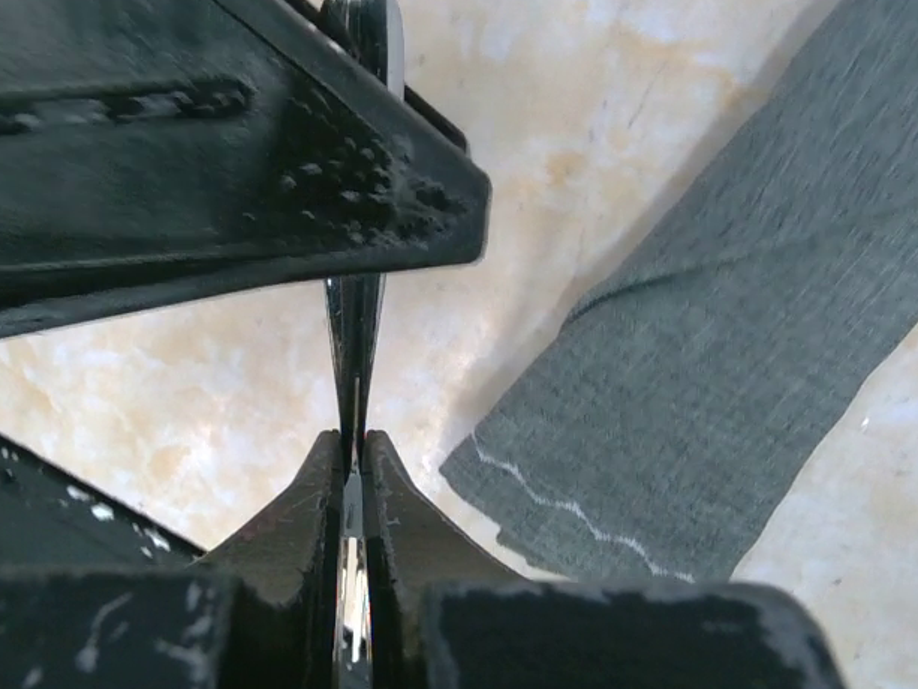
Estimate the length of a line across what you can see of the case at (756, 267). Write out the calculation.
Physical size ≈ 7.9 cm
Edges: (680, 203), (874, 368)
Apparent size = √((874 - 680)² + (368 - 203)²) = 255 px
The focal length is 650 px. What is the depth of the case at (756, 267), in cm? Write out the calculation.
Depth = focal length · physical size / apparent size = 650 · 7.9 / 255 = 20.1 cm
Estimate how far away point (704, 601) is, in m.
0.03
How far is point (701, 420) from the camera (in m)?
0.22
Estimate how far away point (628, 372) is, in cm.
21.3
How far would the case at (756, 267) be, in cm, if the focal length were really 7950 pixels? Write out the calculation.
Depth = focal length · physical size / apparent size = 7950 · 7.9 / 255 = 246.3 cm
